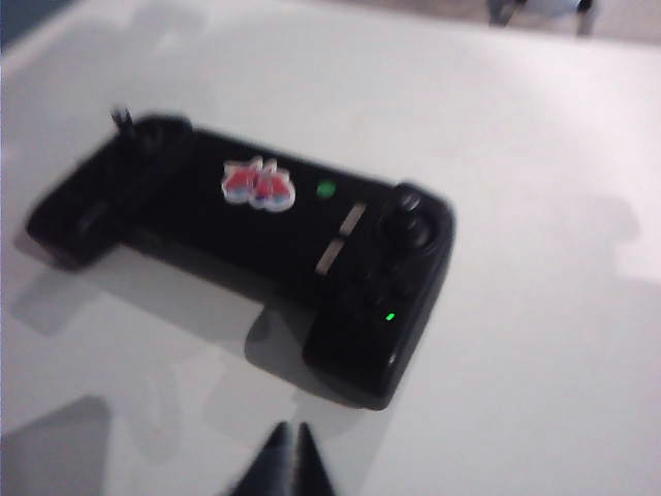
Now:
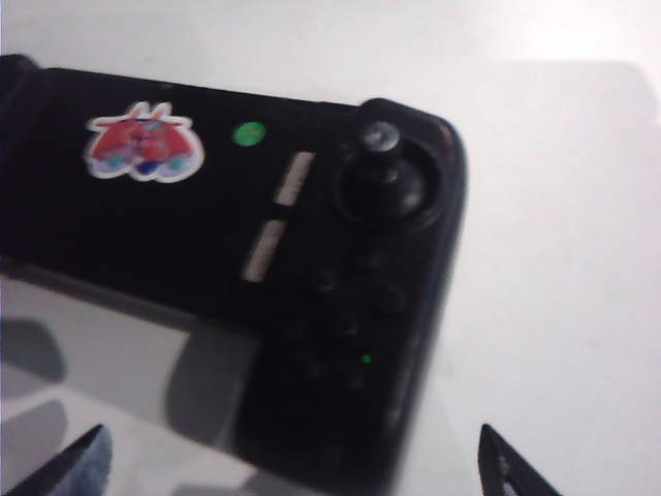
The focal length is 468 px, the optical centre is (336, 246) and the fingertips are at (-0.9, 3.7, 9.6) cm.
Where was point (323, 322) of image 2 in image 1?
[363, 294]
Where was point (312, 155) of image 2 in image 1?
[364, 208]
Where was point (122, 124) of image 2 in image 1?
[245, 171]
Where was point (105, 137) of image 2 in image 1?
[234, 178]
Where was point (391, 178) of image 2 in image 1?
[411, 225]
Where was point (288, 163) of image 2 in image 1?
[348, 211]
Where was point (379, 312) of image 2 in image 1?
[396, 294]
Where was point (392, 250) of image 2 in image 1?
[407, 264]
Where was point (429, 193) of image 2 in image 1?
[432, 237]
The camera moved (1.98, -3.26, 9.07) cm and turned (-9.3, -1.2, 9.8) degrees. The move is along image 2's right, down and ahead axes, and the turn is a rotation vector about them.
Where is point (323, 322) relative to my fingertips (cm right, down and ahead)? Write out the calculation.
Same point in image 1: (363, 294)
Lens distortion: small
Corrected for the turn = (363, 294) rotated by (9.3, 1.2, -9.8) degrees = (374, 212)
Disparity in y = 212 − 322 = -110 px
Pixels from centre = 212 − 246 = -34 px
Depth = (focal length × move down − pixels from centre × move ahead) / disparity = (468 × (-3.26) − (-34) × 9.07) / (-110) = (-1525.68 − (-308.38)) / (-110) = -1217.3 / (-110) = 11.1 cm
Right of the camera = (x − centre x) × depth / focal length = (323 − 336) × 11.1 / 468 = -0.3 cm
Down from the camera = (y − centre y) × depth / focal length = (322 − 246) × 11.1 / 468 = 1.8 cm
Offset = (right, down, depth) − fingertips = (-0.3, 1.8, 11.1) − (-0.9, 3.7, 9.6) = (0.6, -1.9, 1.5) cm
If I closed now, would that point be between the fingertips? no
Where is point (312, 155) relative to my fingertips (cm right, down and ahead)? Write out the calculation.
Same point in image 1: (364, 208)
Lens distortion: small
Corrected for the turn = (364, 208) rotated by (9.3, 1.2, -9.8) degrees = (361, 125)
Disparity in x = 361 − 312 = 49 px
Pixels from centre = 361 − 336 = 25 px
Depth = (focal length × move right − pixels from centre × move ahead) / disparity = (468 × 1.98 − 25 × 9.07) / 49 = (926.64 − 226.75) / 49 = 699.89 / 49 = 14.3 cm
Right of the camera = (x − centre x) × depth / focal length = (312 − 336) × 14.3 / 468 = -0.7 cm
Down from the camera = (y − centre y) × depth / focal length = (155 − 246) × 14.3 / 468 = -2.8 cm
Offset = (right, down, depth) − fingertips = (-0.7, -2.8, 14.3) − (-0.9, 3.7, 9.6) = (0.2, -6.5, 4.7) cm
If I closed now, would that point be between the fingertips? no
